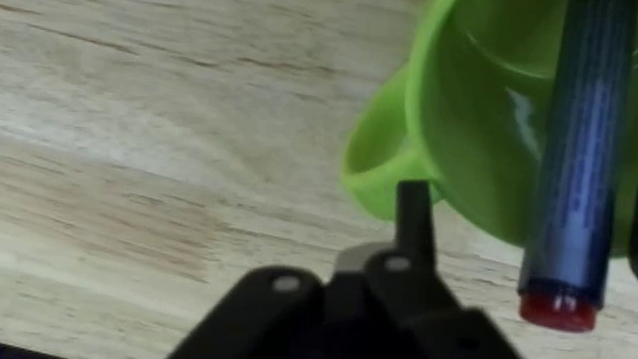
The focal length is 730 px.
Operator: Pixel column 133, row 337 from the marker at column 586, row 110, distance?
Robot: 0.261 m
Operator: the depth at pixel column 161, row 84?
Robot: 0.278 m
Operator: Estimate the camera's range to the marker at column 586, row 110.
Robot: 0.163 m
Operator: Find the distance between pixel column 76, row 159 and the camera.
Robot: 0.305 m
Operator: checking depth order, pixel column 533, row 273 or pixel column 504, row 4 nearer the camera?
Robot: Pixel column 533, row 273
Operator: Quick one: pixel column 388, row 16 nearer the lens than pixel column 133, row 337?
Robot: Yep
